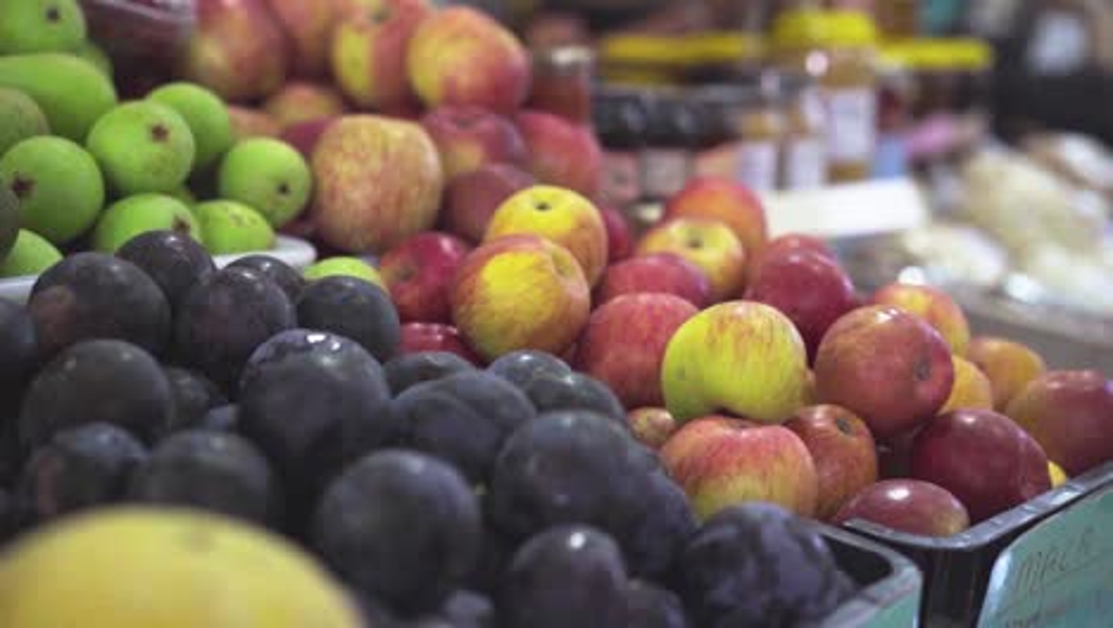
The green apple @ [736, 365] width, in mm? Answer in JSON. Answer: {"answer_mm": 65}
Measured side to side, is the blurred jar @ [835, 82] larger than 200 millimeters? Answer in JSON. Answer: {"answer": false}
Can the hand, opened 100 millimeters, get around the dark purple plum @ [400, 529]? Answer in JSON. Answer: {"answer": true}
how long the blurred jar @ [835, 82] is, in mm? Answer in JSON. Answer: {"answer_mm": 150}
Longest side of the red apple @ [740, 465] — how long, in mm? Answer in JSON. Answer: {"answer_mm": 65}
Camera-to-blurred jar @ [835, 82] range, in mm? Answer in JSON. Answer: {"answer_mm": 1435}
